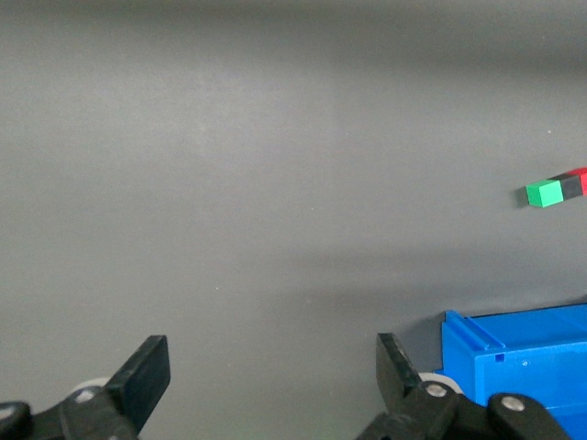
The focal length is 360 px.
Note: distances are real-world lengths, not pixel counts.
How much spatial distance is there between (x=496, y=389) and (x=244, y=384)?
474mm

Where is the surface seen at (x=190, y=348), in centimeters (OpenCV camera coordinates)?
(-18.8, 22.1, 62.8)

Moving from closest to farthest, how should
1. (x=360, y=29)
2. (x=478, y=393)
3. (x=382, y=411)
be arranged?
(x=478, y=393)
(x=360, y=29)
(x=382, y=411)

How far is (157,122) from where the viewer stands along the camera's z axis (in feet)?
1.853

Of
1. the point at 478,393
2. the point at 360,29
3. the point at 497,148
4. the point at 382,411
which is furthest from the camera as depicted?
the point at 382,411

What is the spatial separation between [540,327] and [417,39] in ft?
1.659

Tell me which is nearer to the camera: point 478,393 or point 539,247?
point 478,393

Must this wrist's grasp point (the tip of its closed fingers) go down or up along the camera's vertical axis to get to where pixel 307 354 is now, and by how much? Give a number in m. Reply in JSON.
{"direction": "down", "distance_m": 0.173}

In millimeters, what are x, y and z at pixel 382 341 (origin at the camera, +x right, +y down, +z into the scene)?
(34, 47, 143)

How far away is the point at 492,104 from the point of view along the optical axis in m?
0.584

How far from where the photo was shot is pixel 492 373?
0.661 metres

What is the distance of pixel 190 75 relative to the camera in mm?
556

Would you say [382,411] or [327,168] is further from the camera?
[382,411]

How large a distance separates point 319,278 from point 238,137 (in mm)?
274

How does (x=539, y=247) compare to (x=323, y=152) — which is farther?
(x=539, y=247)

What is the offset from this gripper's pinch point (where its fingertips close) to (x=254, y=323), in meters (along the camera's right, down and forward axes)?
(-0.063, 0.112, 0.461)

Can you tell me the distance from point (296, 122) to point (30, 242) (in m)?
0.483

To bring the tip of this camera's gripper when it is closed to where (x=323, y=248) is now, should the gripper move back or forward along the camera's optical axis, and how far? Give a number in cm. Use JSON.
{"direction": "forward", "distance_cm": 44.5}

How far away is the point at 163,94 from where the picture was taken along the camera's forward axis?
55.9cm

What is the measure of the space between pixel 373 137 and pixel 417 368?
0.427m

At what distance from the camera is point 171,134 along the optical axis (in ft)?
1.866

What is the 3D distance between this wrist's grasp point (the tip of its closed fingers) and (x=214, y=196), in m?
0.455

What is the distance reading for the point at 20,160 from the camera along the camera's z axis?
1.852 feet

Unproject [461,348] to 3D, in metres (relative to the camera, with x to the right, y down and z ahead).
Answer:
(0.261, 0.197, 0.557)

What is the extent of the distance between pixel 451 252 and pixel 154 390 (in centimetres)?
58.4

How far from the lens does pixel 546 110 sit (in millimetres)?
589

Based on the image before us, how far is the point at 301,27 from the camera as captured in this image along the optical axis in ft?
1.809
